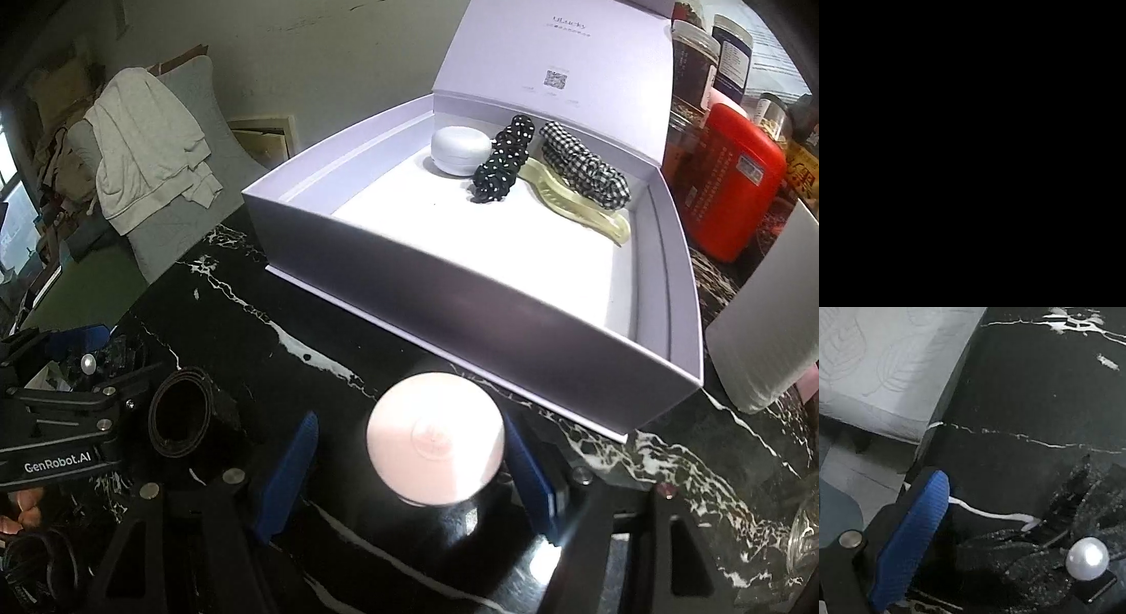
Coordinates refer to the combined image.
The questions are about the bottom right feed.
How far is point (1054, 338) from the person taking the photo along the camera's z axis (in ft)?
0.461

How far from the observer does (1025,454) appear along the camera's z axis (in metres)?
0.129

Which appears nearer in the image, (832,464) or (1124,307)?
(1124,307)

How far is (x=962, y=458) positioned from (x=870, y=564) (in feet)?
0.217

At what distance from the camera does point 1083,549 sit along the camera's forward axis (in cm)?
7.7

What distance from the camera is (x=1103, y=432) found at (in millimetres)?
122

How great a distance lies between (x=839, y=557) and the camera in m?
0.080

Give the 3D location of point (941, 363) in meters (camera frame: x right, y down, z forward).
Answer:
(-0.050, -0.144, 0.494)

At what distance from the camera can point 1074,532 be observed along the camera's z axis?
0.084m

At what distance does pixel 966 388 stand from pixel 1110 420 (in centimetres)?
6.3

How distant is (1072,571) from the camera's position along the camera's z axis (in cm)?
7.7

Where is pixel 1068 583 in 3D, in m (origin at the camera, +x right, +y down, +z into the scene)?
(0.022, 0.032, 0.080)

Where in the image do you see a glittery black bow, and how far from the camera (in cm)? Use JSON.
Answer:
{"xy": [1076, 517], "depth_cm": 8.6}

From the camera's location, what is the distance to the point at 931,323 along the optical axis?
0.521 m

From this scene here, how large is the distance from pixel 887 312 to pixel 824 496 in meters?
0.468

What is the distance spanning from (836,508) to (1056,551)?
33.20 inches

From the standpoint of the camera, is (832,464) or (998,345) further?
(832,464)

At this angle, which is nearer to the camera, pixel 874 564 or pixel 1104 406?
pixel 874 564
